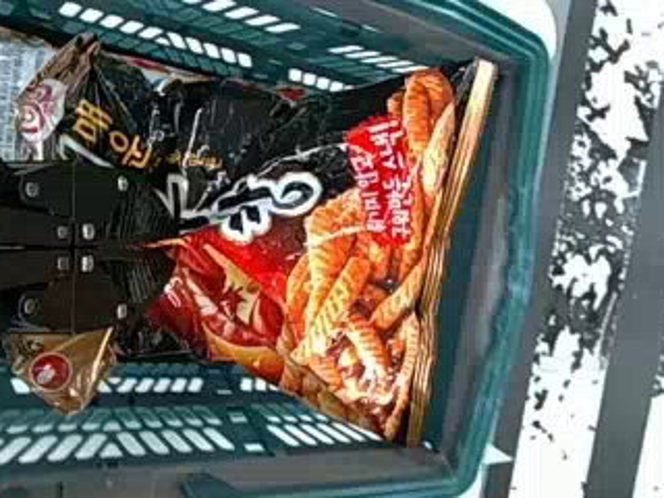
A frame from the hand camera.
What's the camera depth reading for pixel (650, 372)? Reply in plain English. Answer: Pixel (650, 372) sits about 1.85 m away.
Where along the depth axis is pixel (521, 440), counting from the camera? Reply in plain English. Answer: Somewhere near 1.57 m.
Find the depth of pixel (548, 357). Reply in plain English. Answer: The depth is 1.58 m.
